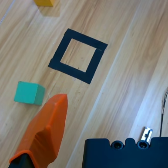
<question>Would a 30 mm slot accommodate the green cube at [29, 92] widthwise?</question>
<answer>no</answer>
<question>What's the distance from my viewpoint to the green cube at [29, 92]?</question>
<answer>330 mm</answer>
